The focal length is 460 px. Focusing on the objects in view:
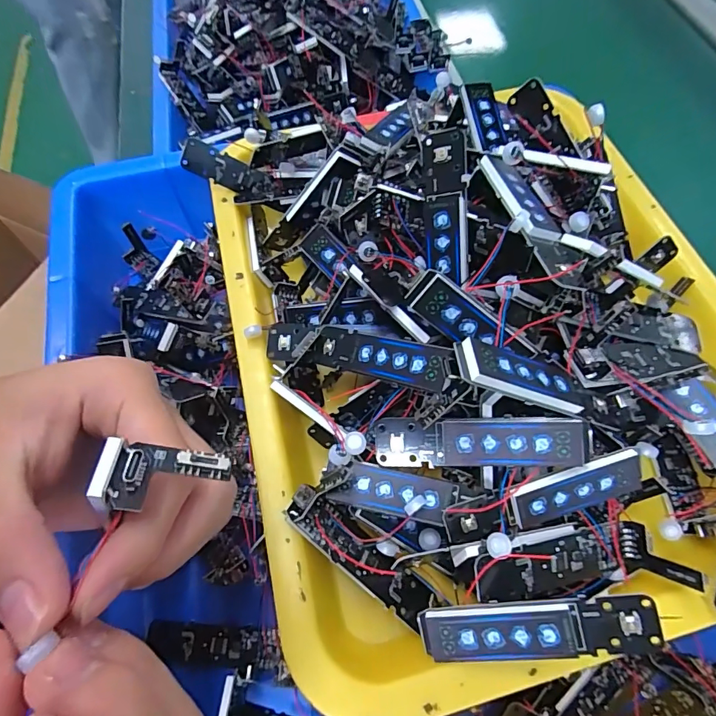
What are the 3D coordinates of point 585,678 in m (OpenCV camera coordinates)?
(0.105, 0.148, 0.210)

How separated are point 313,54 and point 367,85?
0.065 meters

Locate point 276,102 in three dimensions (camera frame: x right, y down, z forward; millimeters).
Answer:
(-66, -207, 367)

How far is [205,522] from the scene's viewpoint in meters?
0.150

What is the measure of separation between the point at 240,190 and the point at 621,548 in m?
0.279

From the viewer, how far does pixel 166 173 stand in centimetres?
30.7

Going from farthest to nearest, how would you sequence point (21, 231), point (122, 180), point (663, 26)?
point (21, 231) → point (663, 26) → point (122, 180)

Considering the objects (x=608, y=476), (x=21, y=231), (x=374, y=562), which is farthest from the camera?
(x=21, y=231)

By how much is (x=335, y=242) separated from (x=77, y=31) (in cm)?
115.3

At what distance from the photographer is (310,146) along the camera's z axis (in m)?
0.271

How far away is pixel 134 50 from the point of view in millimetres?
953

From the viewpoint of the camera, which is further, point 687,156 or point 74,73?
point 74,73

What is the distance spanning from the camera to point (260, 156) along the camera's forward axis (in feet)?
0.814

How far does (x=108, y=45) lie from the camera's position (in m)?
1.008

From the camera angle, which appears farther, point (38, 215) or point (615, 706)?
point (38, 215)

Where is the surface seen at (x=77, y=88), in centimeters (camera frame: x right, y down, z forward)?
(-67.8, -65.3, 109.9)

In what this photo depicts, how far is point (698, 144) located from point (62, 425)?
802 millimetres

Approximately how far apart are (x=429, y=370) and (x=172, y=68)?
410 millimetres

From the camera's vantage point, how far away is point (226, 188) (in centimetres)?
28.2

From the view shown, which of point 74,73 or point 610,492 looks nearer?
point 610,492

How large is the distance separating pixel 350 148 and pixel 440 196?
0.249 ft

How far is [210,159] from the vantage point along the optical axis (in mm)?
271

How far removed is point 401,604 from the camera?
0.189 metres
